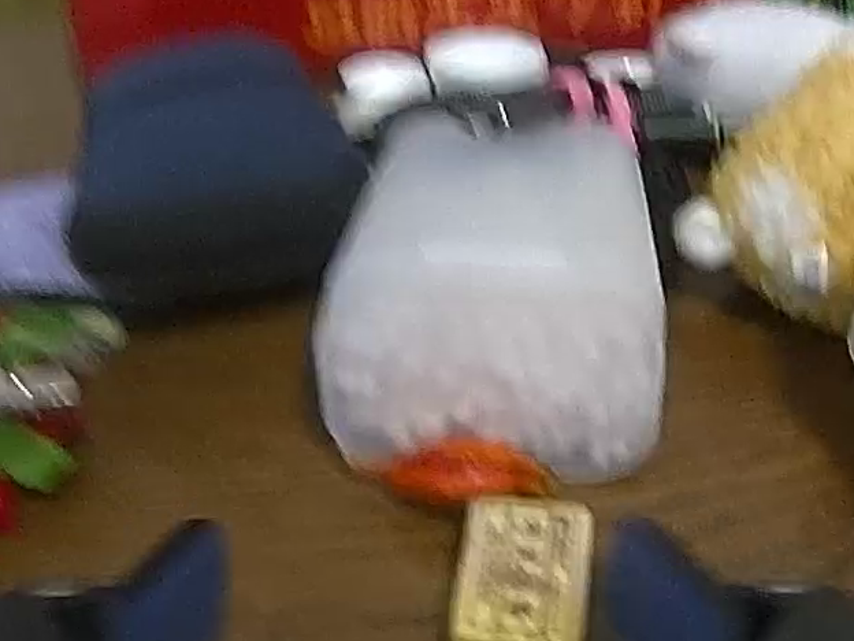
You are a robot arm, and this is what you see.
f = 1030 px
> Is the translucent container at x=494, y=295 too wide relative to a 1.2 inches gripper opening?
Yes
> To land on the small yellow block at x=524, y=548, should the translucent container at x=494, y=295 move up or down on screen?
Down
